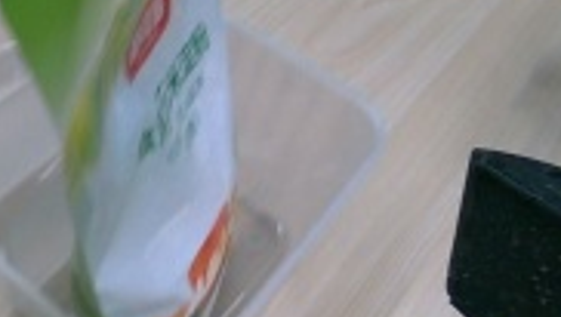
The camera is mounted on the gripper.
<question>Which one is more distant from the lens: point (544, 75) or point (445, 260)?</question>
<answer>point (544, 75)</answer>
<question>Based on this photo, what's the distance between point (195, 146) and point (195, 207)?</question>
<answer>approx. 1.0 in</answer>
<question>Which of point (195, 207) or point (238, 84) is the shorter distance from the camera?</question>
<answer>point (195, 207)</answer>
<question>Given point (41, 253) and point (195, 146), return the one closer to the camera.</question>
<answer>point (195, 146)</answer>
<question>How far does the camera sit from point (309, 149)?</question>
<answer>approx. 12.6 in</answer>
